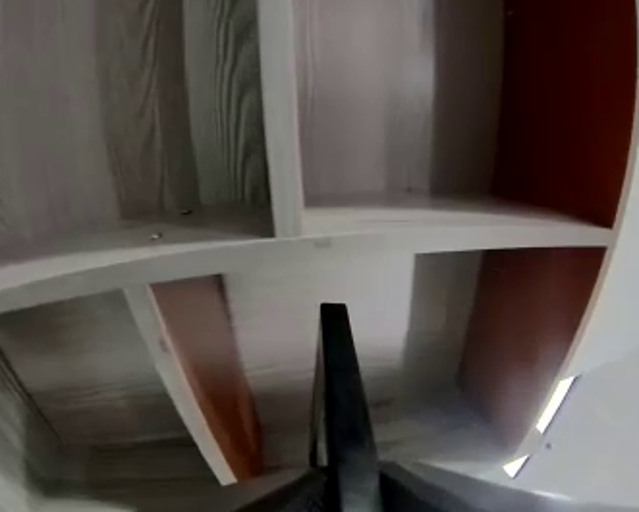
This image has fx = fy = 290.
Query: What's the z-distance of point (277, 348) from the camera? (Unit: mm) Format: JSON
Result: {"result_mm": 275}
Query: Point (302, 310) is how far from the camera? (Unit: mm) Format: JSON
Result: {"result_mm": 266}
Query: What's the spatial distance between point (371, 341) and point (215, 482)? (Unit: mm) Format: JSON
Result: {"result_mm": 229}
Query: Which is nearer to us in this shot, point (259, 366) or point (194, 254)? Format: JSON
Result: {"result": "point (194, 254)"}
